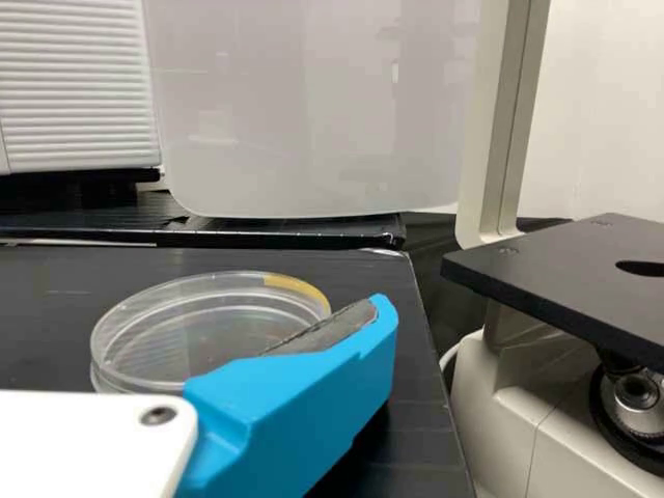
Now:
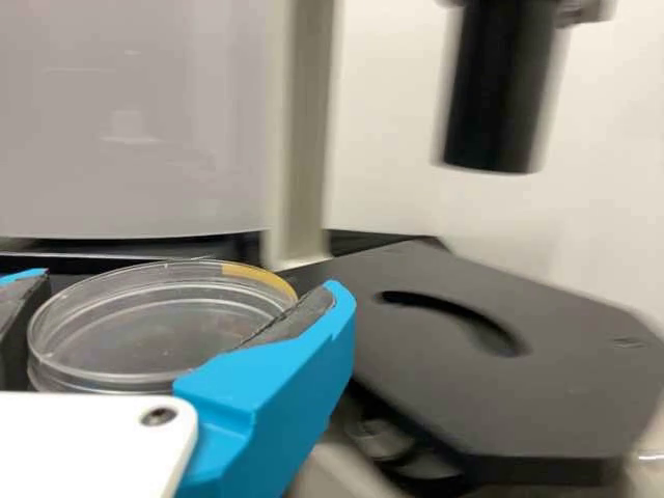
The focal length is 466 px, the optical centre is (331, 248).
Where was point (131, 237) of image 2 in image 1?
[308, 218]
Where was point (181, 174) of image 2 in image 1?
[355, 156]
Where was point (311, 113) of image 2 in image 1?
[511, 82]
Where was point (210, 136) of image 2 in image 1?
[384, 117]
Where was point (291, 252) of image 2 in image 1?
[482, 227]
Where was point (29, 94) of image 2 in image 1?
[230, 84]
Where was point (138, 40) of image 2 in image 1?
[325, 26]
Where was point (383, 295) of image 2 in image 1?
[619, 265]
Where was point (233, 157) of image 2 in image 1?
[405, 136]
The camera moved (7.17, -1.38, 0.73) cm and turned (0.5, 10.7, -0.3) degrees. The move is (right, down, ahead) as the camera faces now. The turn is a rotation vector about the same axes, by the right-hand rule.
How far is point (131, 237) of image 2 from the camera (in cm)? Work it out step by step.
Match in image 1: (308, 218)
Lens distortion: small
Corrected for the turn = (308, 218) rotated by (-0.5, -10.7, 0.3) degrees = (219, 221)
Shift in x = 219 - 131 = 88 px
Pixels from centre = 219 - 331 = -112 px
Depth = (focal length * move right - pixels from centre * move ahead) / shift = (466 * 7.17 - (-112) * 0.73) / 88 = (3341.22 - (-81.76)) / 88 = 3422.98 / 88 = 38.9 cm
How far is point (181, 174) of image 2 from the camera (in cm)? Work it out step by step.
Match in image 1: (355, 156)
Lens distortion: small
Corrected for the turn = (355, 156) rotated by (-0.5, -10.7, 0.3) degrees = (268, 159)
Shift in x = 268 - 181 = 87 px
Pixels from centre = 268 - 331 = -63 px
Depth = (focal length * move right - pixels from centre * move ahead) / shift = (466 * 7.17 - (-63) * 0.73) / 87 = (3341.22 - (-45.99)) / 87 = 3387.21 / 87 = 38.9 cm
